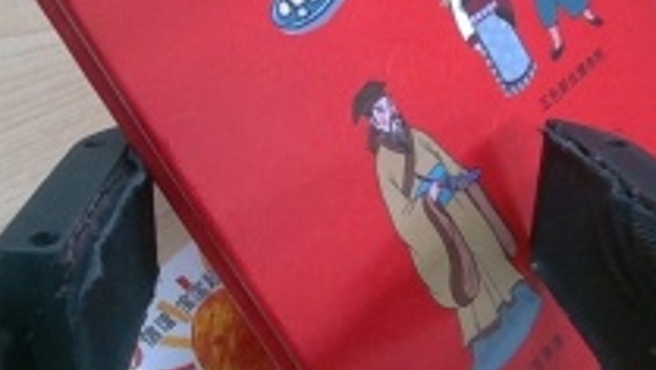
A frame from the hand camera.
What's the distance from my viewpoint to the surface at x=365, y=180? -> 9 cm
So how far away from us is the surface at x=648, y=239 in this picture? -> 8 cm
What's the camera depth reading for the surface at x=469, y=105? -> 9 cm
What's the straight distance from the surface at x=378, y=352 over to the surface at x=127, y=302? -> 3 cm
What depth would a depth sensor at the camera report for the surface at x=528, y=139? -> 10 cm
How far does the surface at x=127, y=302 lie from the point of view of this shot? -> 8 cm
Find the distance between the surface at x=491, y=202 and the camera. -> 10 cm
